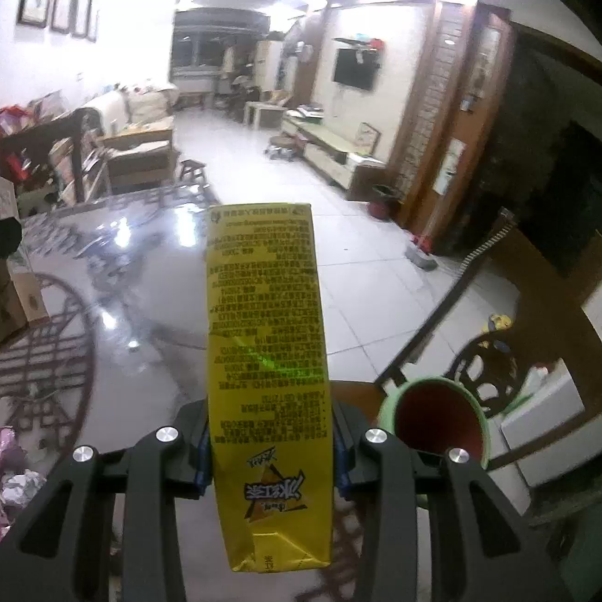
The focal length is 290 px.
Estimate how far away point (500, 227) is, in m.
0.39
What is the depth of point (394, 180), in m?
2.25
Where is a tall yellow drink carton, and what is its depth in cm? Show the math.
Position in the image: (269, 352)
Opposite edges: (207, 390), (329, 386)
Span in pixels = sqrt((329 - 207)^2 + (390 - 386)^2) = 122 px
Physical span ≈ 3.8 cm
Distance = focal length * physical span / span in pixels = 290 * 3.8 / 122 = 9.0 cm
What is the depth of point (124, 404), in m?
0.26
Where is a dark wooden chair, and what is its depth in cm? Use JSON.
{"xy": [496, 366], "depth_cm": 41.1}
